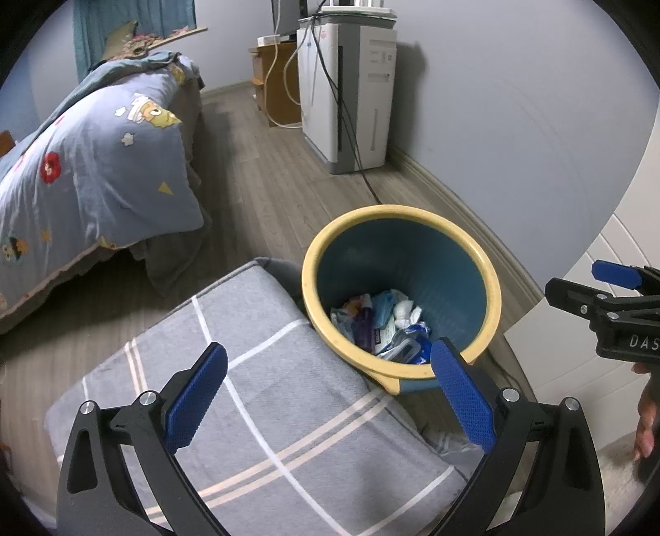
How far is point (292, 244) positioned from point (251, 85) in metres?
2.665

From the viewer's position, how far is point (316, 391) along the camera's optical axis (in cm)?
24.6

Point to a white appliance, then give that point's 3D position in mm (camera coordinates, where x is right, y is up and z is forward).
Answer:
(351, 91), at (66, 574, 657)

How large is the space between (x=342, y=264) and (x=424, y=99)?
0.673 m

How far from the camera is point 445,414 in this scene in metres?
0.414

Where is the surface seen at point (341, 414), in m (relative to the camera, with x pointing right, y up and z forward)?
(0.012, -0.145, 0.230)

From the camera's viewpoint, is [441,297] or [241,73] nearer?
[441,297]

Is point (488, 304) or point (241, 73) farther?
point (241, 73)

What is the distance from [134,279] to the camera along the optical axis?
24.22 inches

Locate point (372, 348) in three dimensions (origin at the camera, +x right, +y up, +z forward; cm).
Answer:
(7.6, -13.8, 44.0)

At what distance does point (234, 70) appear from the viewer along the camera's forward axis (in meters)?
2.008

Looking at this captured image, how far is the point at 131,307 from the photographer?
0.556 m

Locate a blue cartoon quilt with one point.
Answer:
[91,165]

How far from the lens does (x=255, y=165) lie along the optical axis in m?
0.968

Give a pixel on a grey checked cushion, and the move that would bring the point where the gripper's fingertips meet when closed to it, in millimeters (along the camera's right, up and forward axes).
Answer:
[264,396], offset (-70, -98, 112)

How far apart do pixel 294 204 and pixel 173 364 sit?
0.639 metres

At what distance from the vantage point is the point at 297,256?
0.665m

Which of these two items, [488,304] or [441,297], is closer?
[488,304]

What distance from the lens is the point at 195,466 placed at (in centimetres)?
18.8
